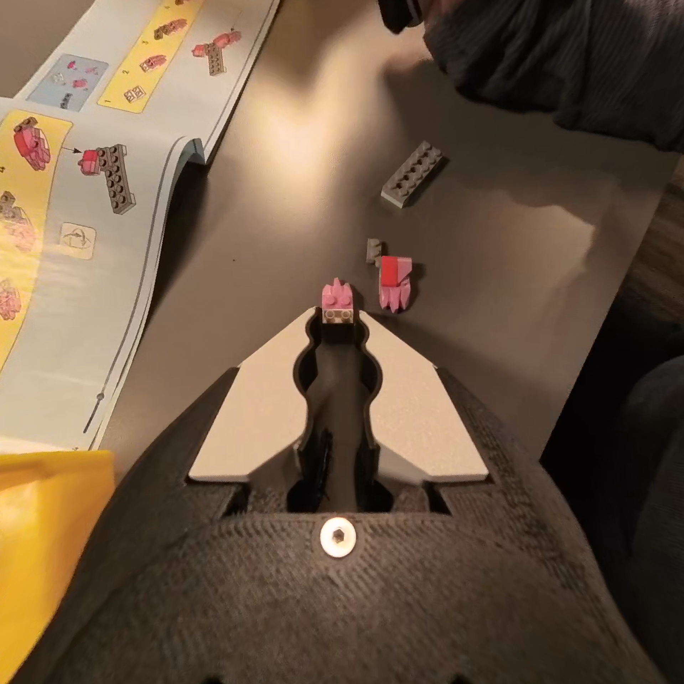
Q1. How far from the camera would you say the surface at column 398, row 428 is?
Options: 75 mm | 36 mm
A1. 75 mm

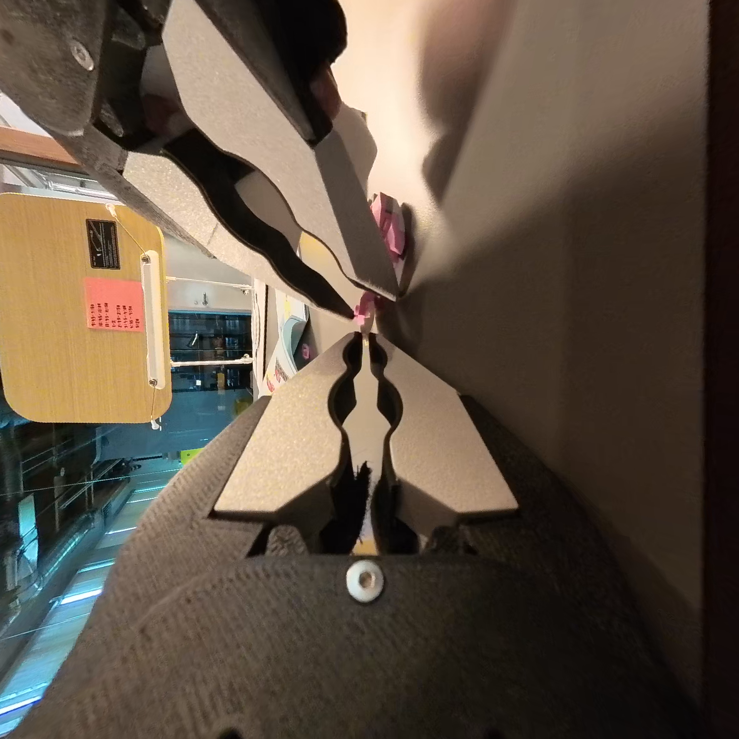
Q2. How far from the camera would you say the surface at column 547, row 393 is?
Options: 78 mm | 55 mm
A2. 78 mm

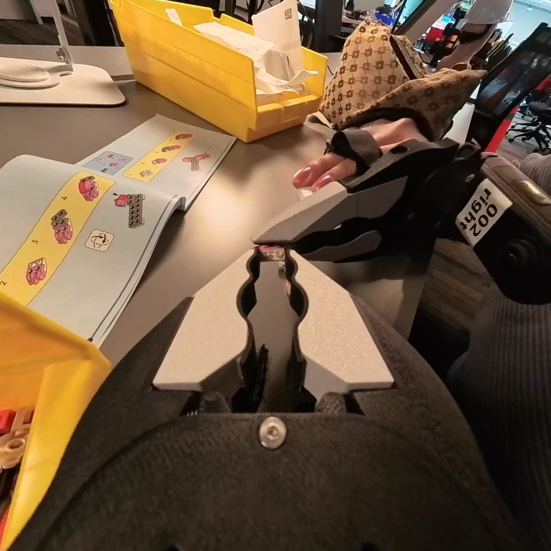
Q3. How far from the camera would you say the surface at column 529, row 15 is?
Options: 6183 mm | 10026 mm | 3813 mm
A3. 3813 mm

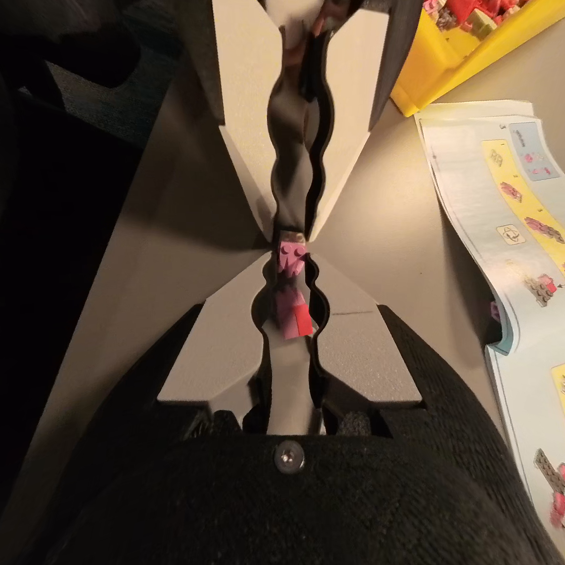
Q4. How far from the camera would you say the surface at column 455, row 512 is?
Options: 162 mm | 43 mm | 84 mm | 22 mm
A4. 43 mm

